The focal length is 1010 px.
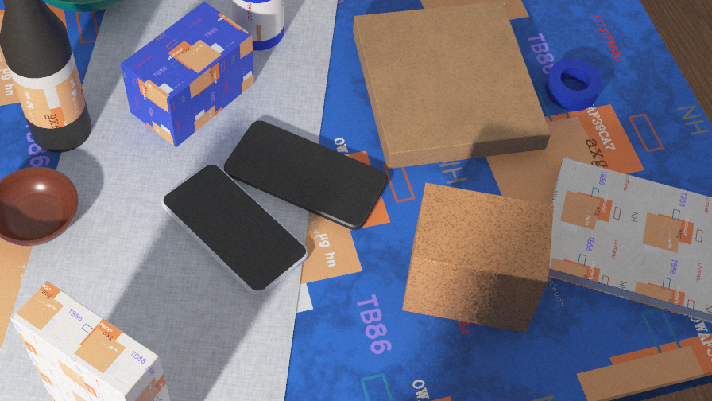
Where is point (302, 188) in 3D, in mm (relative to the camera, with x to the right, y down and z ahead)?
(-53, -11, 995)

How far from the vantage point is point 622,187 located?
1.012 m

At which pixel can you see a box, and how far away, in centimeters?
[448,84], 105.6 centimeters

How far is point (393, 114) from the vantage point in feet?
3.379

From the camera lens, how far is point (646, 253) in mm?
971

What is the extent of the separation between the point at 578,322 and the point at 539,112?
229 millimetres

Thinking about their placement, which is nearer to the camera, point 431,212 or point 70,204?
point 431,212

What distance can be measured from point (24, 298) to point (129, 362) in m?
0.255

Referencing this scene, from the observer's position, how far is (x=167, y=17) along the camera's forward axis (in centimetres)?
111.9

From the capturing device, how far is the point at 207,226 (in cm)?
96.5

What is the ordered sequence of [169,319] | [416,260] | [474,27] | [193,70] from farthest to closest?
[474,27] → [193,70] → [169,319] → [416,260]

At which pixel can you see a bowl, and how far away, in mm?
(36, 205), 972 mm

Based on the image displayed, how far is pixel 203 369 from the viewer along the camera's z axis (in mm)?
894

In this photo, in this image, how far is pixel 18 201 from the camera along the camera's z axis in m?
0.971

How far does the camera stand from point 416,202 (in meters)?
1.006

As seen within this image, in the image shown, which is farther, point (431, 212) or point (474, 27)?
point (474, 27)

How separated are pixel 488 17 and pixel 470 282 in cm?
36.5

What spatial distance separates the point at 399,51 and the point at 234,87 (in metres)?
0.180

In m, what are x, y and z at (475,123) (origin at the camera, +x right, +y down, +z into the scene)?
(0.122, -0.079, 1.030)
